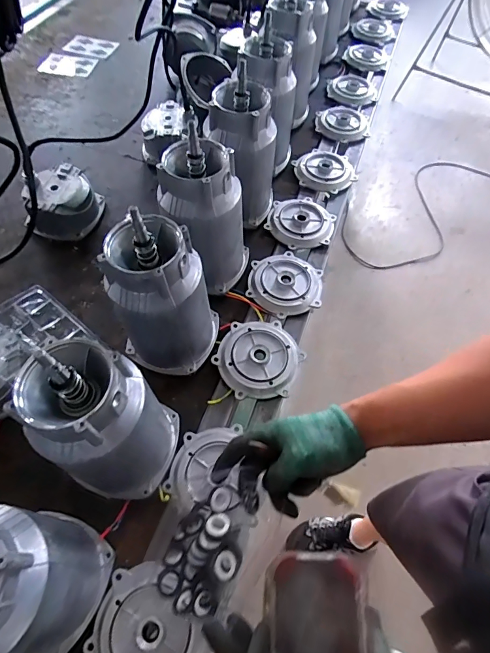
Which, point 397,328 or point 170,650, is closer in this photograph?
point 170,650

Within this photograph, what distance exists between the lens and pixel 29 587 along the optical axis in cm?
30.3

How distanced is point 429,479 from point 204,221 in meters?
0.562

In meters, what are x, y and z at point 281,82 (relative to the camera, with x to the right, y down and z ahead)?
(0.066, -0.437, 0.690)

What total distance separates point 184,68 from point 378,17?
2.610 ft

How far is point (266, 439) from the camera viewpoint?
435 millimetres

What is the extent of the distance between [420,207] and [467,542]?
190.6 cm

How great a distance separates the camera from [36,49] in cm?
108.8

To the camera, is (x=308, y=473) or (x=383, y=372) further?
(x=383, y=372)

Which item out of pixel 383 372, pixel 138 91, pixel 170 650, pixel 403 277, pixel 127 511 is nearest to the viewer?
pixel 170 650

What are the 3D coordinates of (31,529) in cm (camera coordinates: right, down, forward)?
(-18.2, 17.4, 33.0)

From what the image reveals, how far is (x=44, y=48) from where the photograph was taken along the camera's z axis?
43.19 inches

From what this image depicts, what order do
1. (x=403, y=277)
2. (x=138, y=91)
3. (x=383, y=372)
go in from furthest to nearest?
1. (x=403, y=277)
2. (x=383, y=372)
3. (x=138, y=91)

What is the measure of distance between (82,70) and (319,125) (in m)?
0.670

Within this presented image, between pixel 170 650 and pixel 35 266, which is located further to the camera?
pixel 35 266

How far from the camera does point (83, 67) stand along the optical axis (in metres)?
1.059

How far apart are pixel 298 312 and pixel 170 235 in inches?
10.59

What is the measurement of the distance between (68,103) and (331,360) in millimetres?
1142

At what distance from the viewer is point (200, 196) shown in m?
0.506

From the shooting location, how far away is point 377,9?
4.132 ft

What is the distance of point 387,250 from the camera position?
1817 millimetres

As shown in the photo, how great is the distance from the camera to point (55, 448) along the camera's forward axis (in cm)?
35.5

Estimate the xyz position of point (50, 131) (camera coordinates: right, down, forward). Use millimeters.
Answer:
(-447, -448, 886)
